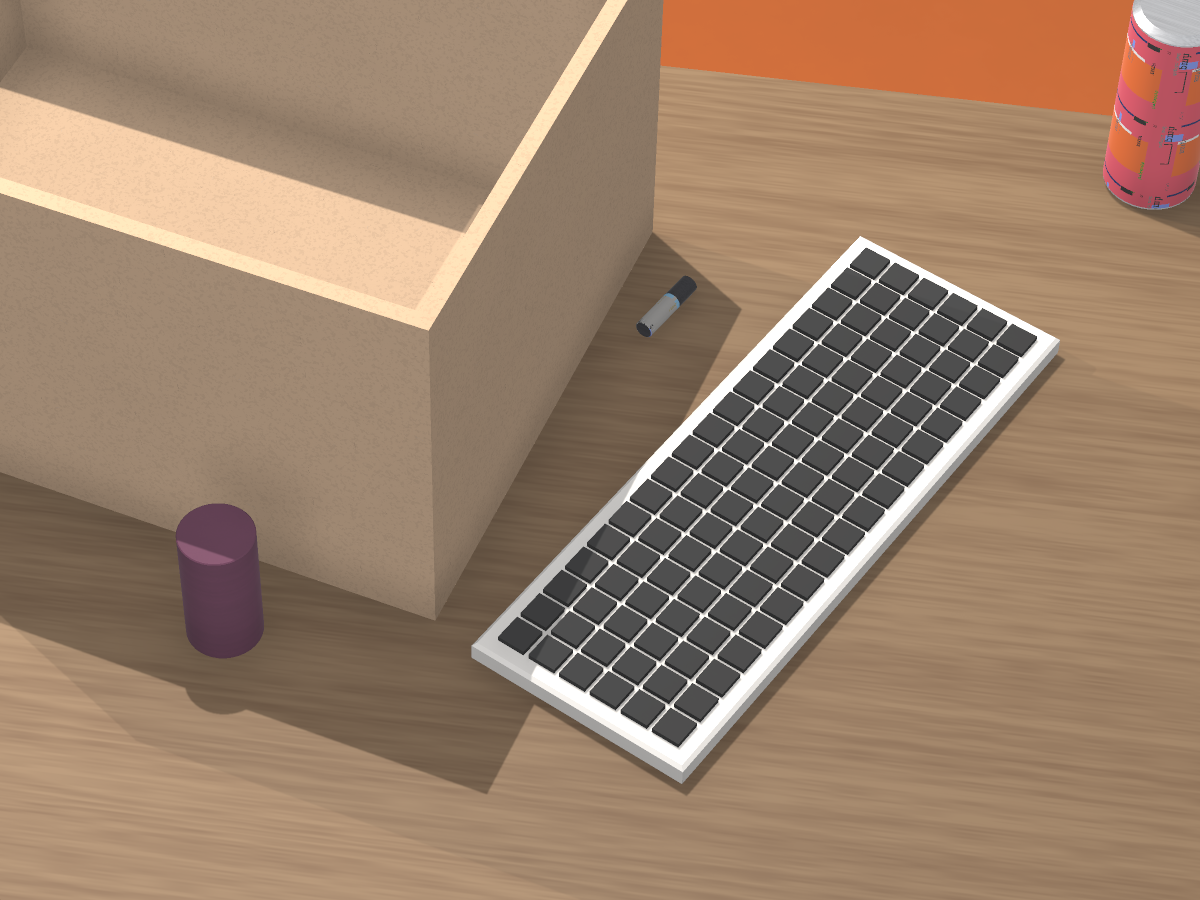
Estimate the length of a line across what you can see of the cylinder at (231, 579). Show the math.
Physical size ~ 3.8 cm
Edge pixels: (181, 583), (259, 577)
Size in pixels = sqrt((259 - 181)**2 + (583 - 577)**2) = 78 px
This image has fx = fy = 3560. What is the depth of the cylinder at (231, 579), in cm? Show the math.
Depth = focal length * physical size / size in pixels = 3560 * 3.8 / 78 = 173.4 cm
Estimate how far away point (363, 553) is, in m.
1.802
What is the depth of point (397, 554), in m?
1.791
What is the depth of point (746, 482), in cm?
186.2
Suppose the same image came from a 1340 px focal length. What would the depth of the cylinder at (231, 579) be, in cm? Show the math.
Depth = focal length * physical size / size in pixels = 1340 * 3.8 / 78 = 65.3 cm
